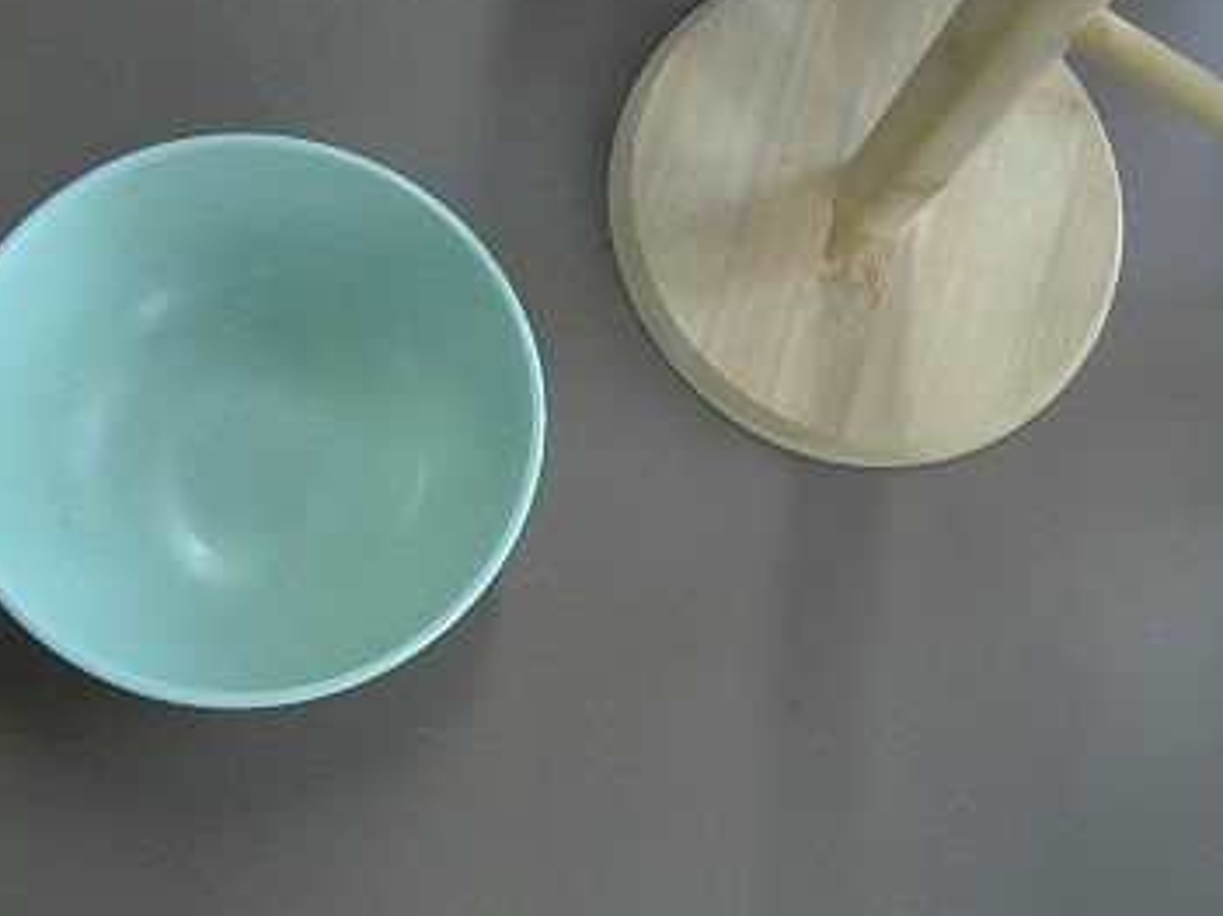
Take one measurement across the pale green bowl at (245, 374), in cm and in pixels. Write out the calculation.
Actual size ~ 13.2 cm
Edges: (240, 137), (240, 705)
Size in the image = 705 - 137 = 568 px
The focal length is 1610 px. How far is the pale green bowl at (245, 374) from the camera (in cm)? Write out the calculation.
Depth = focal length * actual size / size in the image = 1610 * 13.2 / 568 = 37.4 cm
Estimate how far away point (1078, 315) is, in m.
0.460
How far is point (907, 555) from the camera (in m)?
0.448
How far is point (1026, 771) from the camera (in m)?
0.442
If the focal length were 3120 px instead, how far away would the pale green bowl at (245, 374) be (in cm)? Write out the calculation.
Depth = focal length * actual size / size in the image = 3120 * 13.2 / 568 = 72.5 cm
